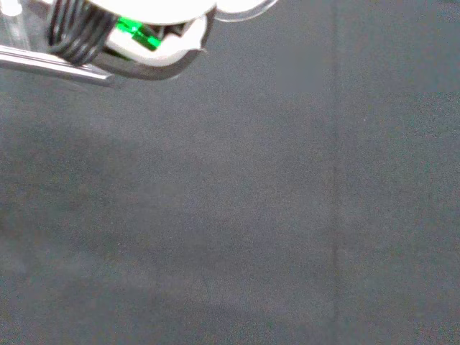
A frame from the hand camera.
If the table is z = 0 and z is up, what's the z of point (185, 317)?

Approximately 0 mm

